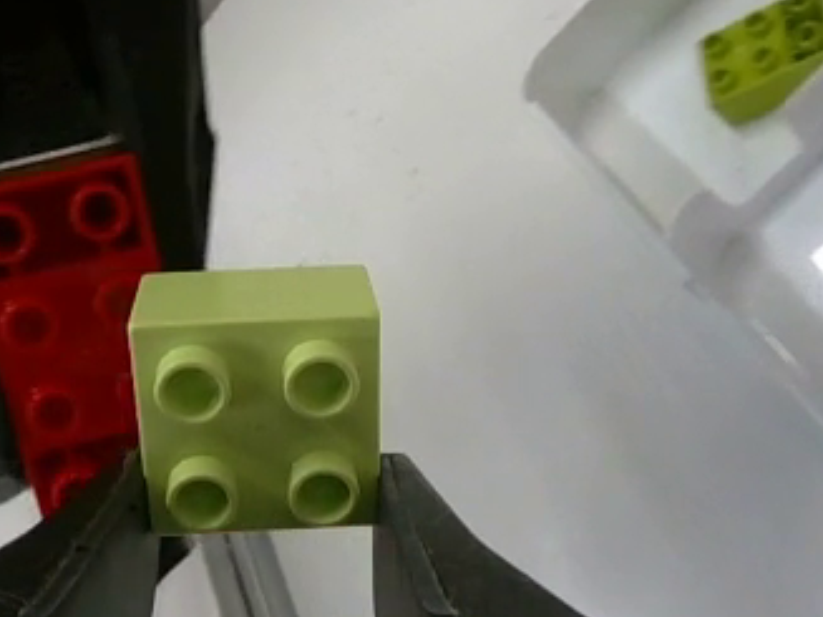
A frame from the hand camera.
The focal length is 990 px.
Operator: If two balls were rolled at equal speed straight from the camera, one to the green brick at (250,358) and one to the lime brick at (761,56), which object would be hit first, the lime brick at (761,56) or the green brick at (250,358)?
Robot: The green brick.
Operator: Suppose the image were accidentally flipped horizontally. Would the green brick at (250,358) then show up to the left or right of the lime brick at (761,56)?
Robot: Right.
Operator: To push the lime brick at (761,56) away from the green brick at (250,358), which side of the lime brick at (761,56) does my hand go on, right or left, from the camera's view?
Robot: Left.
